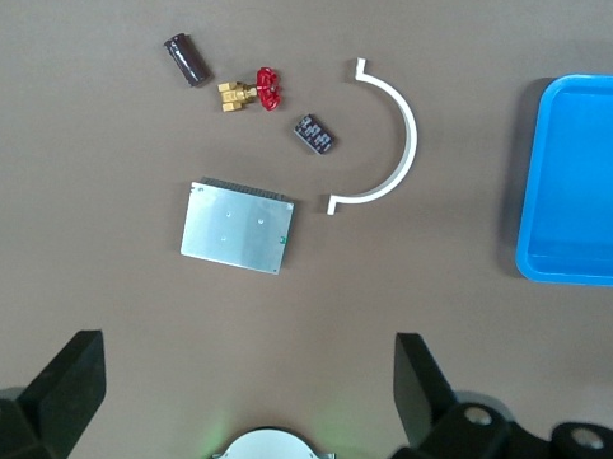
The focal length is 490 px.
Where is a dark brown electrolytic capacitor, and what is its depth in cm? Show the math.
Pixel: (181, 47)
Edges: (174, 37), (203, 82)
Size in pixels = √((203 − 174)² + (82 − 37)²) = 54 px
Real size ≈ 6.3 cm
Depth = focal length × real size ÷ size in pixels = 490 × 6.3 ÷ 54 = 57.2 cm
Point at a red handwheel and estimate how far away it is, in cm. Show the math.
Pixel: (266, 78)
Edges: (265, 67), (270, 110)
Size in pixels = √((270 − 265)² + (110 − 67)²) = 43 px
Real size ≈ 5.1 cm
Depth = focal length × real size ÷ size in pixels = 490 × 5.1 ÷ 43 = 58.1 cm
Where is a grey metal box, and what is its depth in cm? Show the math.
Pixel: (238, 224)
Edges: (187, 214), (287, 236)
Size in pixels = √((287 − 187)² + (236 − 214)²) = 102 px
Real size ≈ 12.9 cm
Depth = focal length × real size ÷ size in pixels = 490 × 12.9 ÷ 102 = 62.0 cm
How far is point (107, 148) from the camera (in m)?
0.65
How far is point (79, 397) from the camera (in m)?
0.13
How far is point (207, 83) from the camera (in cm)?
62.4
